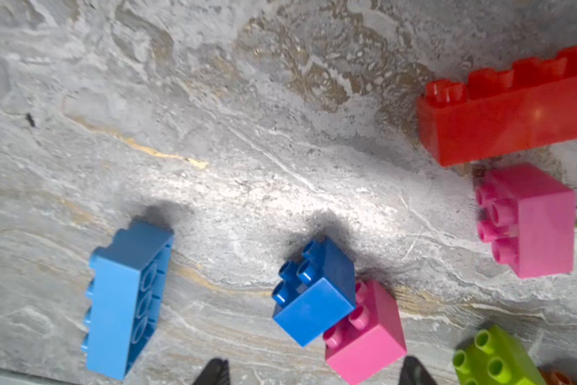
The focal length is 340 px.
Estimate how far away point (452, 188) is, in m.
0.152
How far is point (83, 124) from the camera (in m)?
0.154
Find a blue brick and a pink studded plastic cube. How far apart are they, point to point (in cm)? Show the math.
Blue brick: pixel (130, 264), depth ≈ 14.4 cm
Pink studded plastic cube: pixel (527, 226), depth ≈ 12.3 cm
Difference across the image ≈ 15.6 cm
Depth difference = 14.4 - 12.3 = 2.1 cm
Straight-line distance = √(difference across the image² + depth difference²) = √(15.6² + 2.1²) = 15.7 cm
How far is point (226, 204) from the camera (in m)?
0.163
